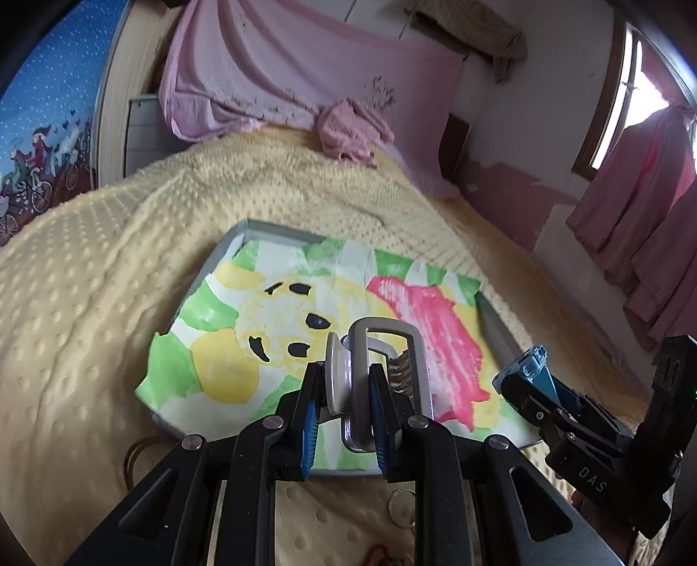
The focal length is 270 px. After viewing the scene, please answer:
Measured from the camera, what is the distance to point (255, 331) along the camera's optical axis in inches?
8.12

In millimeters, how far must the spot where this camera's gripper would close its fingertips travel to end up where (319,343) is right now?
93

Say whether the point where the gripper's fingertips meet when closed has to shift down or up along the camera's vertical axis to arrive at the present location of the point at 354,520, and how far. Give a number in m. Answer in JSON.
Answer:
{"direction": "down", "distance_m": 0.092}

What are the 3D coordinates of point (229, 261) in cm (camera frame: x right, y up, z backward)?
(-11.3, 4.2, -24.7)

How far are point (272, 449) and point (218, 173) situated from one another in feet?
1.583

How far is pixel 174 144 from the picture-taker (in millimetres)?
841

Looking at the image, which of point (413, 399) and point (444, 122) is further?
point (444, 122)

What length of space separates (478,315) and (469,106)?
1731 mm

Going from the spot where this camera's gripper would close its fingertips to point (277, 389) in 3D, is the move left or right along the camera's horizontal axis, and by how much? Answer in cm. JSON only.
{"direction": "left", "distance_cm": 4.6}

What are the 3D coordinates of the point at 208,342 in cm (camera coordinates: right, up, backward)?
(-9.6, -2.8, -17.2)

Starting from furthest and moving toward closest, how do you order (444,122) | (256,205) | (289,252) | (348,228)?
(444,122)
(348,228)
(256,205)
(289,252)

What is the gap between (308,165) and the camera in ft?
2.189

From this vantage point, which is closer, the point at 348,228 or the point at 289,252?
the point at 289,252

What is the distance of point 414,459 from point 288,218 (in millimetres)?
371

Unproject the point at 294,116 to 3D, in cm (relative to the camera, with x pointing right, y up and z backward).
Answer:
(-22.1, 82.5, -96.2)

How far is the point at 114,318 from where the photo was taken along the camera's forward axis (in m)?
0.147

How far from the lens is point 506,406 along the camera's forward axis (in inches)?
9.52

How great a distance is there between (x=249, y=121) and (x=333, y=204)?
0.718 meters

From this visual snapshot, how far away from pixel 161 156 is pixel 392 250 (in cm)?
115.8

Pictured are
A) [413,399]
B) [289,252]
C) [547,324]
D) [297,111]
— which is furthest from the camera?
[297,111]

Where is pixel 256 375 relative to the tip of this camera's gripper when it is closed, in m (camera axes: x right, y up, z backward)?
(-0.061, -0.016, -0.046)

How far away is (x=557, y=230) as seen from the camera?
2.881 ft

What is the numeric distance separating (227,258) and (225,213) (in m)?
0.105

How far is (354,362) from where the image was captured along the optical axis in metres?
0.115

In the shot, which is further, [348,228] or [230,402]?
[348,228]

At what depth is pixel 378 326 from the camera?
0.131 metres

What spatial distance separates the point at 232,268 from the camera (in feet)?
0.803
